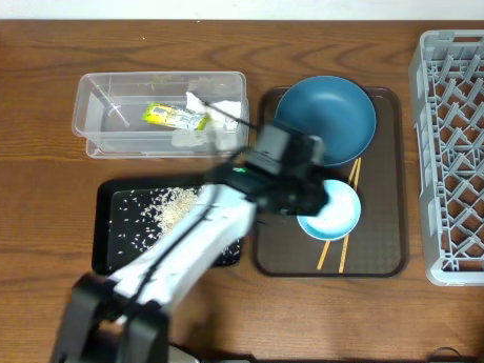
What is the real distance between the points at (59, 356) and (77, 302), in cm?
5.9
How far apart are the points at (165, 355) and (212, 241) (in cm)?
12.1
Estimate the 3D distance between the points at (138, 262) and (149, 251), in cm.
1.7
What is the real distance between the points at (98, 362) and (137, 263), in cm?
9.4
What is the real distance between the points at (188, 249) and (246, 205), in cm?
9.5
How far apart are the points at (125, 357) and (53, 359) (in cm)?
7.8
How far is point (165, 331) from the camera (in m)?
0.427
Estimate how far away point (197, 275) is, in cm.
51.0
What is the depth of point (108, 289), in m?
0.430
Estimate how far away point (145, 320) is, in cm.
41.5
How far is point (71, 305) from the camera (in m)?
0.426
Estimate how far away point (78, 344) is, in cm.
43.1
